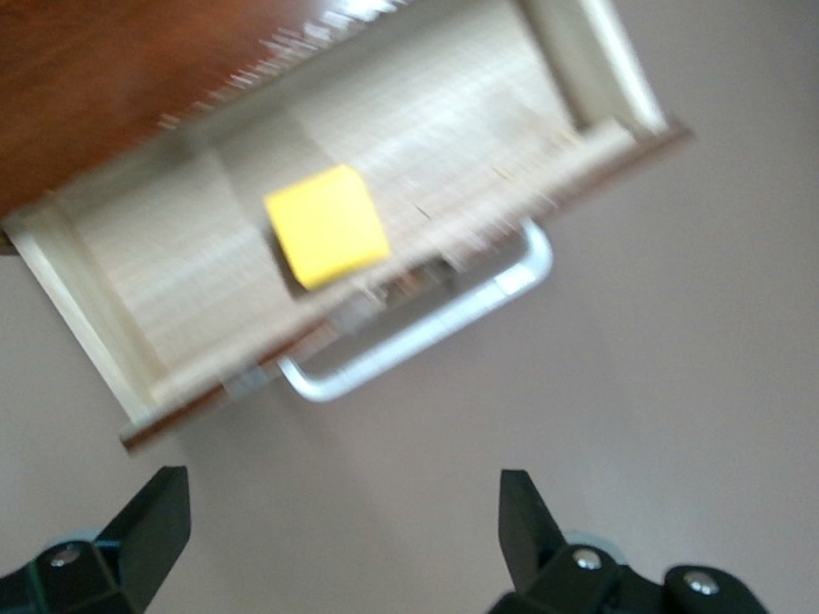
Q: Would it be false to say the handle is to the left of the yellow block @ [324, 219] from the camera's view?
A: yes
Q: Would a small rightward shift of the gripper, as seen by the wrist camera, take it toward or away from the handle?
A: toward
